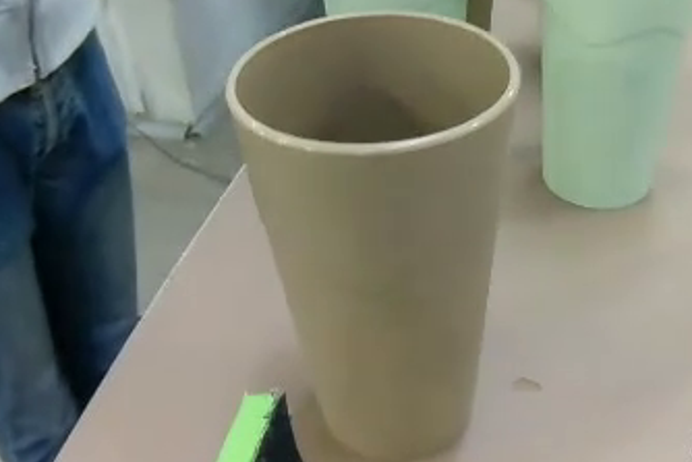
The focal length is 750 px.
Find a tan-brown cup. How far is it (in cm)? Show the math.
Position in the image: (369, 117)
Endpoints: (325, 416), (384, 14)
Apparent size = sqrt((384 - 325)^2 + (416 - 14)^2) = 406 px
Real size ≈ 15.1 cm
Distance = focal length * real size / apparent size = 750 * 15.1 / 406 = 27.9 cm
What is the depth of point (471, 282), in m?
0.243
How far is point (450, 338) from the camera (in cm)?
25.2
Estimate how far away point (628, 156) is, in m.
0.395
